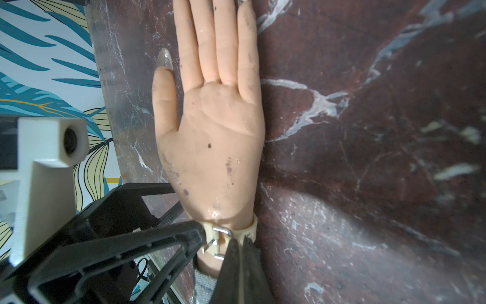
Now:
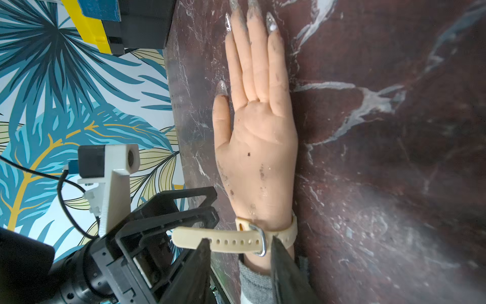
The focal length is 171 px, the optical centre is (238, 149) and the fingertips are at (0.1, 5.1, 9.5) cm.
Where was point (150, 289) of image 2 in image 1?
out of view
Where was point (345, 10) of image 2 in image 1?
[302, 7]
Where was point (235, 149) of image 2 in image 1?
[188, 139]
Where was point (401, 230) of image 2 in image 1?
[336, 221]
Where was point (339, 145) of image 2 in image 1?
[289, 144]
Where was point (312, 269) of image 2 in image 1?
[262, 259]
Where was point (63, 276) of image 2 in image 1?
out of view
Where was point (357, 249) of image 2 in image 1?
[300, 238]
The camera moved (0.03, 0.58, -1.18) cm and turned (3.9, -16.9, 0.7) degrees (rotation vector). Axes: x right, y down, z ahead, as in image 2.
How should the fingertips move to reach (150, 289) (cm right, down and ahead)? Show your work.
In image 1: out of view, so can't triangulate
Estimated depth ≈ 13.7 cm
Right of the camera ≈ -7.1 cm
Down from the camera ≈ 10.5 cm
Offset = (right, down, depth) − fingertips = (-7.1, 10.5, 13.7) − (0.1, 5.1, 9.5) = (-7.2, 5.4, 4.2) cm
Is that point where the fingertips would close? no
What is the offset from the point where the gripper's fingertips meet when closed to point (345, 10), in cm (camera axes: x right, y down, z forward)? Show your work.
In image 1: (302, 7)
Lens distortion: small
Corrected for the turn = (302, 7) rotated by (-3.9, 16.9, -0.7) degrees = (361, 3)
Shift in x = 361 − 345 = 16 px
Pixels from centre = 361 − 238 = 123 px
Depth = (focal length × move right − pixels from centre × move ahead) / shift = (171 × 0.03 − 123 × (-1.18)) / 16 = (5.13 − (-145.14)) / 16 = 150.27 / 16 = 9.4 cm
Right of the camera ≈ 5.9 cm
Down from the camera ≈ -7.1 cm
Offset = (right, down, depth) − fingertips = (5.9, -7.1, 9.4) − (0.1, 5.1, 9.5) = (5.8, -12.2, -0.1) cm
Is that point where the fingertips would close? no
